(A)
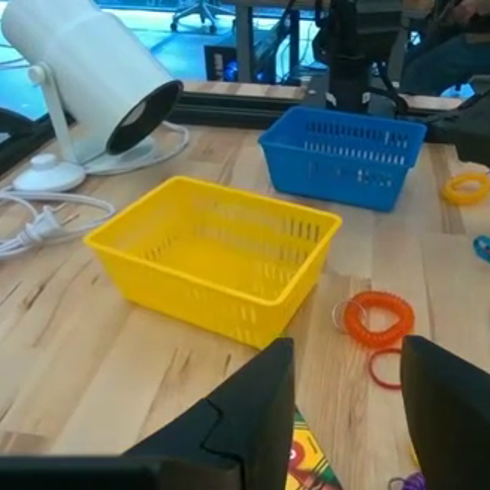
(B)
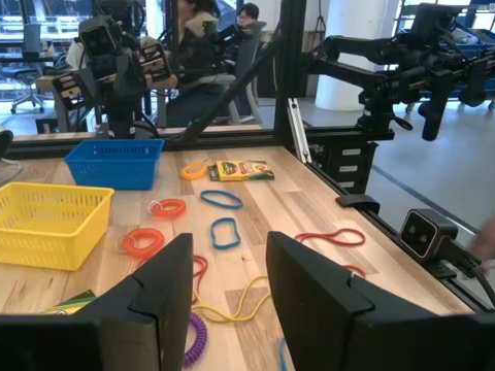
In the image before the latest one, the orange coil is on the right.
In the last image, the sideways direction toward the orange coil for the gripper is left.
